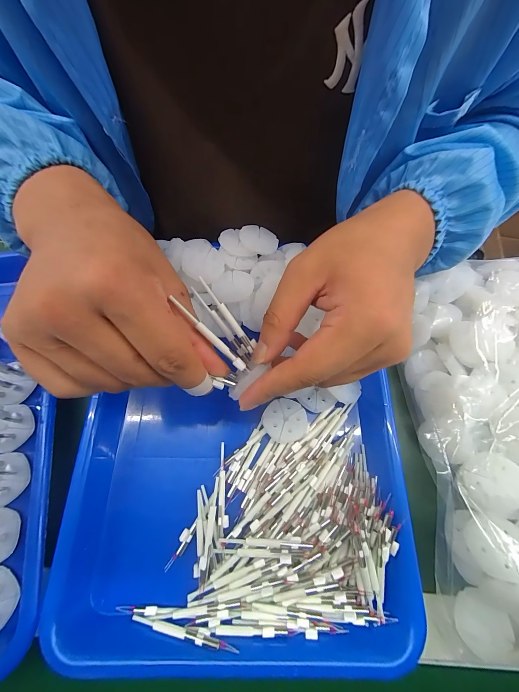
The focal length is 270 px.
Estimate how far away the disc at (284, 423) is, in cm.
23.2
